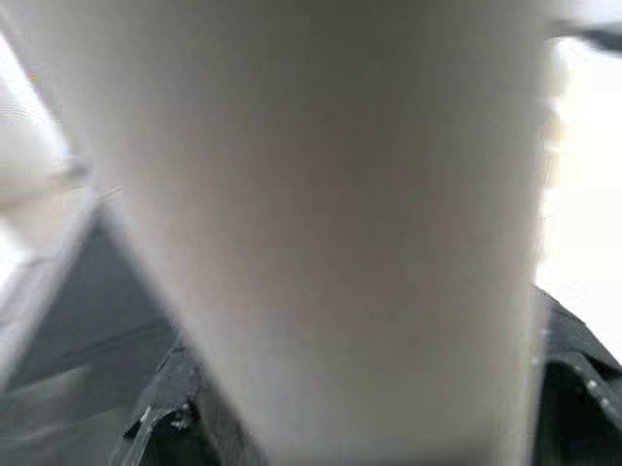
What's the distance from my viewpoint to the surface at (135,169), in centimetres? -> 4.7
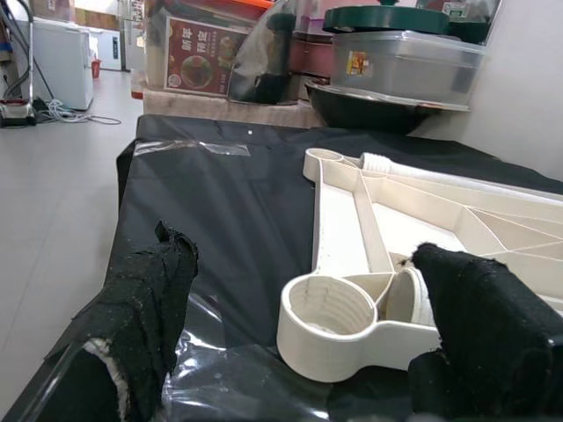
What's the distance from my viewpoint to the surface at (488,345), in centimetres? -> 7.2
